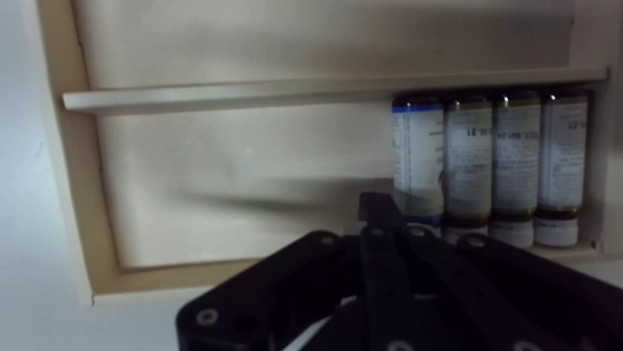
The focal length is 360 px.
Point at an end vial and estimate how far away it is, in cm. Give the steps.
Location: (417, 155)
Endpoints: (394, 160), (442, 159)
Size in the image = √((442 - 394)² + (160 - 159)²) = 48 px
Actual size ≈ 2.2 cm
Depth = focal length · actual size / size in the image = 360 · 2.2 / 48 = 16.5 cm
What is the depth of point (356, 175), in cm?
19.0
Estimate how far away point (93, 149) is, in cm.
17.2
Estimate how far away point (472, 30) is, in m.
0.19
